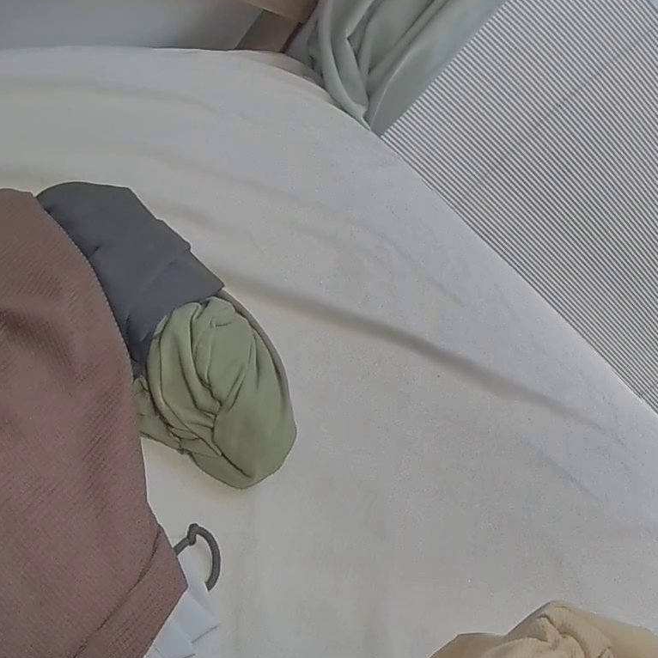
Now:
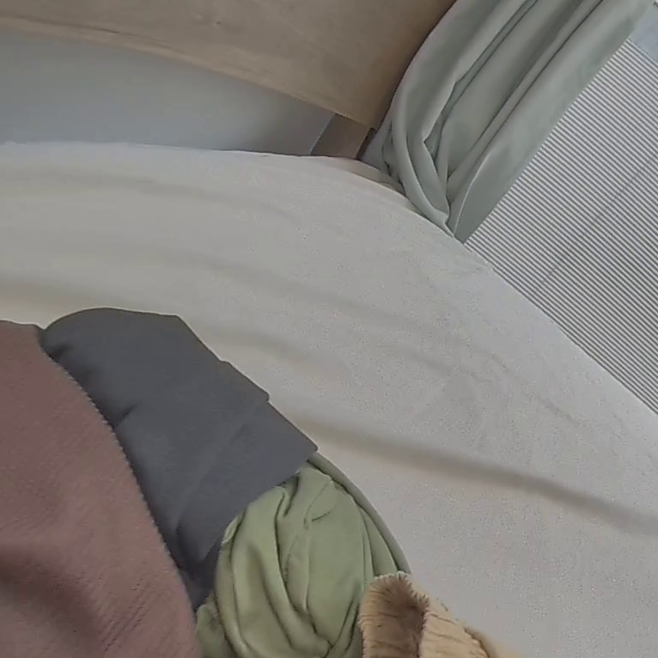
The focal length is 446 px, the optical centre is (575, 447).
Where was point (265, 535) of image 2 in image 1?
[184, 329]
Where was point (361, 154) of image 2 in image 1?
[286, 47]
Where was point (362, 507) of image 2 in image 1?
[254, 327]
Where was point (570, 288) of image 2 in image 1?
[483, 185]
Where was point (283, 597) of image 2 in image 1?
[192, 371]
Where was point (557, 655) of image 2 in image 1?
[402, 459]
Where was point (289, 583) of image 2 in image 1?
[196, 362]
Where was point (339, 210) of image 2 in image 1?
[259, 103]
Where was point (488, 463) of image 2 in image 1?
[367, 318]
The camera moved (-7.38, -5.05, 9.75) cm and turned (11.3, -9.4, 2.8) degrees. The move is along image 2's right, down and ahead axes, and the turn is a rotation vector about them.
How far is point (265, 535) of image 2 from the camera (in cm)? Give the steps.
Same point in image 1: (184, 329)
Lens distortion: too large to triangulate
Estimated depth ≈ 16.1 cm
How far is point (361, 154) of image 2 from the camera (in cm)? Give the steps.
Same point in image 1: (286, 47)
Lens distortion: too large to triangulate
Estimated depth ≈ 81.9 cm
